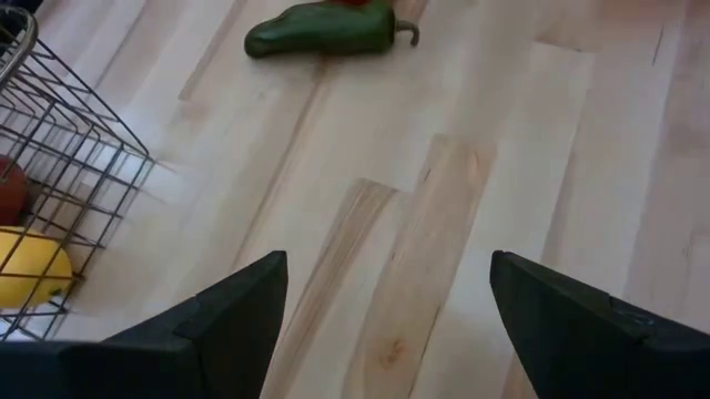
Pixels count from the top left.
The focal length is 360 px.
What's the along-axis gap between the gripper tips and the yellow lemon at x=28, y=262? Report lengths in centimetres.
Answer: 11.3 centimetres
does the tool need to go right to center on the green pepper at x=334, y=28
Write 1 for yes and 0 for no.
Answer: 0
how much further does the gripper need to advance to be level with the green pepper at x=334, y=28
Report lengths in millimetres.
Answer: 194 millimetres
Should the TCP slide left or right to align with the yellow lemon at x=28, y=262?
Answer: left
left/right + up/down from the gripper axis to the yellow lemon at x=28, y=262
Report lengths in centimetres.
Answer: 23.2 centimetres left, 6.3 centimetres down
